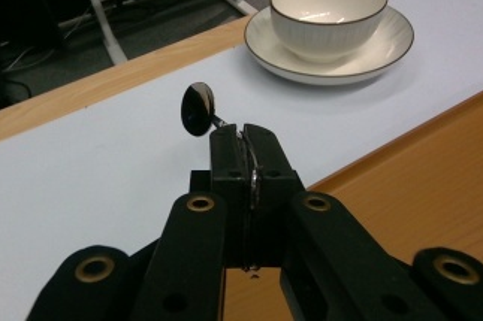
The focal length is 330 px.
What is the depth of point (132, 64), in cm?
46.5
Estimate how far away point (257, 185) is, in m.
0.082
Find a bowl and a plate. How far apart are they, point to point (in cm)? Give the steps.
Bowl: pixel (326, 5), depth: about 37.6 cm
Plate: pixel (376, 53), depth: about 35.6 cm
Difference in the image plane: about 7.7 cm
Depth difference = 37.6 - 35.6 = 2.0 cm
Total distance = sqrt(difference in the image plane^2 + depth difference^2) = sqrt(7.7^2 + 2.0^2) = 8.0 cm
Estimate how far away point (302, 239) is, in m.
0.068
